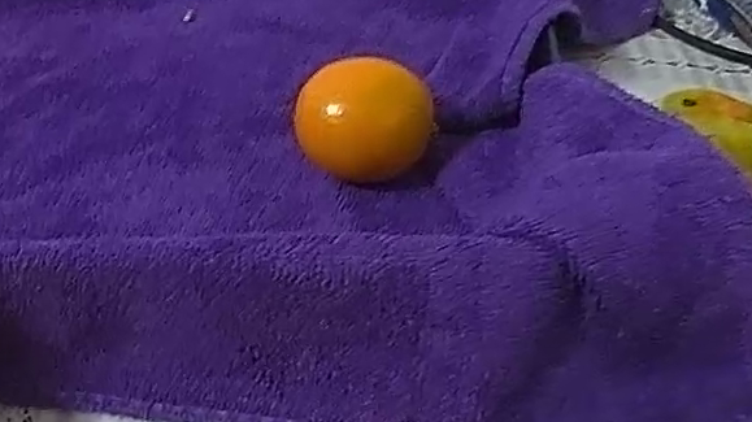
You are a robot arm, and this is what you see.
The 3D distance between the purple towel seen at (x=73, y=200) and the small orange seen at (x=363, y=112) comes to 3.5 inches.
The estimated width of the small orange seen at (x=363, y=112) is 1.4 inches.
